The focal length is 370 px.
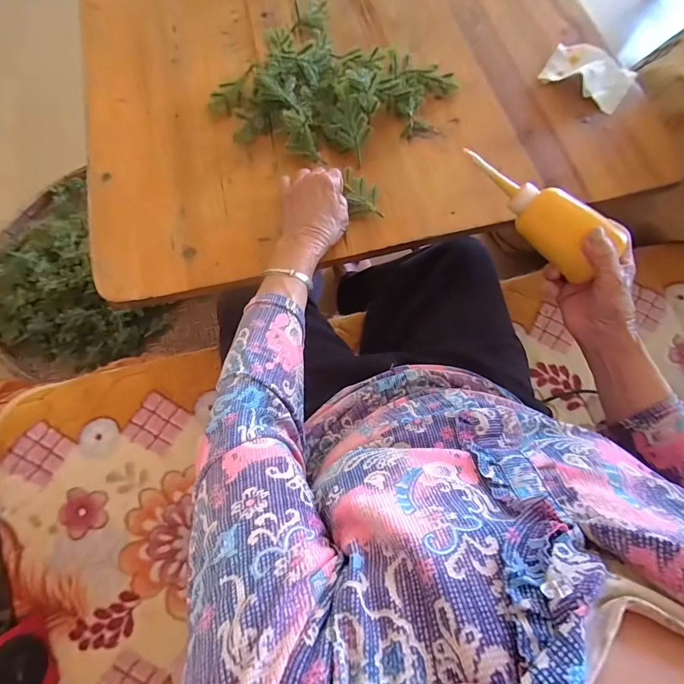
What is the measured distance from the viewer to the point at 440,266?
554 millimetres

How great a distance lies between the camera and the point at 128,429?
1.734 feet

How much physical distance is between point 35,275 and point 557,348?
1090mm

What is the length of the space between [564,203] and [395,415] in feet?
0.854

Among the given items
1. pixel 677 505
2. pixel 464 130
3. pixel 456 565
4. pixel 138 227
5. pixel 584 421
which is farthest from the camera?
pixel 584 421

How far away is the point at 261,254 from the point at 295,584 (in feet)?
1.165

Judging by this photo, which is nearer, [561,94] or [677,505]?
[677,505]

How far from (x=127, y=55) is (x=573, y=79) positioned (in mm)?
625

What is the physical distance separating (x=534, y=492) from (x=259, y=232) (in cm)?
39.0

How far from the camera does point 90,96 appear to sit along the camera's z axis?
1.630 ft

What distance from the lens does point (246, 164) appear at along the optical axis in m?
0.485

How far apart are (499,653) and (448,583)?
0.096ft

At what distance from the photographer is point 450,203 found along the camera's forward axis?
47.1 centimetres

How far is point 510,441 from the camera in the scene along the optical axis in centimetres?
29.2

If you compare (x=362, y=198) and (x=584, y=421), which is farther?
(x=584, y=421)

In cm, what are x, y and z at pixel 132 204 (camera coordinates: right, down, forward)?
(-26.0, -17.0, 46.0)

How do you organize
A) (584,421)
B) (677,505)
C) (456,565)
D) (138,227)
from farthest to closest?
(584,421), (138,227), (677,505), (456,565)

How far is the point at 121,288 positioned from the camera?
16.73 inches

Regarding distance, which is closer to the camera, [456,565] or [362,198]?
[456,565]

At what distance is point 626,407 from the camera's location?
0.363 metres

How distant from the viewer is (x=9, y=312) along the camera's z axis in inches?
33.55

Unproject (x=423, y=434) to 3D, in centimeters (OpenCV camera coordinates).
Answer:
(6.7, 7.5, 30.2)

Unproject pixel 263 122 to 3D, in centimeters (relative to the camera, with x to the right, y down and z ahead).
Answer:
(-10.4, -28.8, 48.8)
